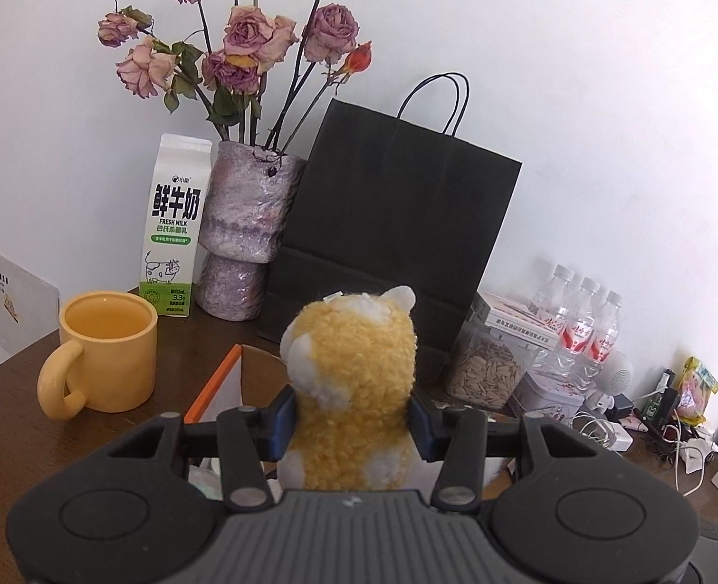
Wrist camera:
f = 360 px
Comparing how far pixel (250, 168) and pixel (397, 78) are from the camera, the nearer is pixel (250, 168).
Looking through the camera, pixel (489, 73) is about 45.4 centimeters away.
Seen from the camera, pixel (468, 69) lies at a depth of 45.5 centimeters.
